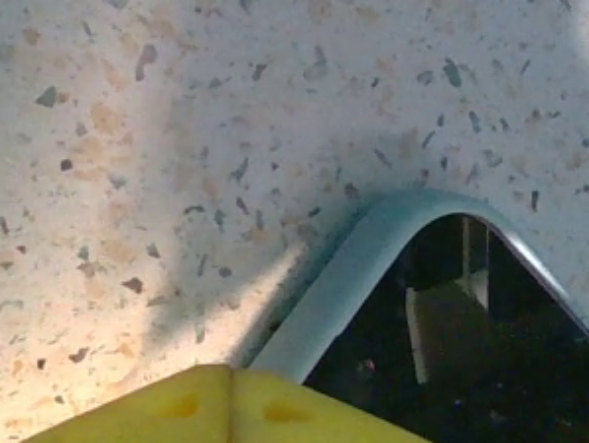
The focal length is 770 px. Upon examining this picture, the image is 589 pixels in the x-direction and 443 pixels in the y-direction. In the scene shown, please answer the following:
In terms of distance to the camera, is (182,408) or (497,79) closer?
(182,408)

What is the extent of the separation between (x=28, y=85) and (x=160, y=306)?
34mm

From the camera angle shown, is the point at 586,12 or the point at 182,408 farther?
the point at 586,12

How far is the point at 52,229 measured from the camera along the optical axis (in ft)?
0.307

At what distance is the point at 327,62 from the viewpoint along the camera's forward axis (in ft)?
0.374

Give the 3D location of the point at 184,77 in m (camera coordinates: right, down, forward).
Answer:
(-0.015, -0.019, 0.101)

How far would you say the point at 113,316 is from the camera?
99 millimetres

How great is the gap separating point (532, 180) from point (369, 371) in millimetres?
50

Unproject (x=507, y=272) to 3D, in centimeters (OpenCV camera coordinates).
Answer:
(3.3, 0.8, 12.6)

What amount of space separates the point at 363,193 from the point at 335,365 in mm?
27

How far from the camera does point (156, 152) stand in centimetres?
10.0

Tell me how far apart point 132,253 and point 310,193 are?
2.9 cm

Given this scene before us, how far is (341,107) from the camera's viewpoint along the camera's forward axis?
0.116 meters

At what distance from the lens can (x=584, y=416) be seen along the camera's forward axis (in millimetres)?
140

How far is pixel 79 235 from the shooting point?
0.096 meters

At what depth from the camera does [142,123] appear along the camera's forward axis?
0.324 ft

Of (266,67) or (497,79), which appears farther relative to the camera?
(497,79)

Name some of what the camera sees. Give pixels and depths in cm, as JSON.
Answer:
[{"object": "dark screen", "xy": [536, 410], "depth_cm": 13.4}]
